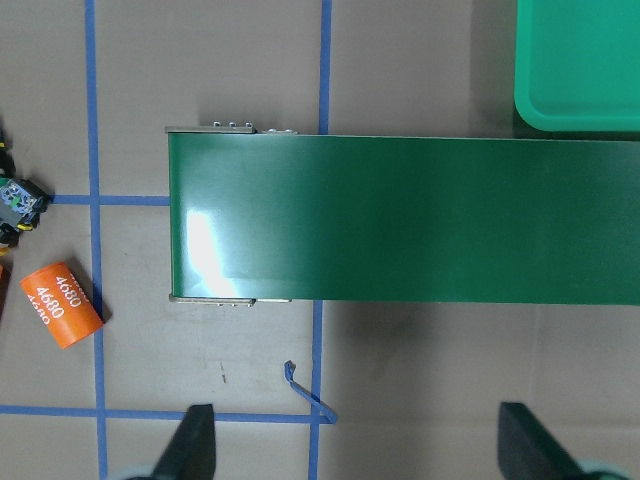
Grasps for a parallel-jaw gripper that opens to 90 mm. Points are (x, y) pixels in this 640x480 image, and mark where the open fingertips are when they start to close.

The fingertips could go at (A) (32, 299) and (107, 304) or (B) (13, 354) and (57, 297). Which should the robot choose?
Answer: A

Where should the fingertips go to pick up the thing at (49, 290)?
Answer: [[46, 264], [92, 337]]

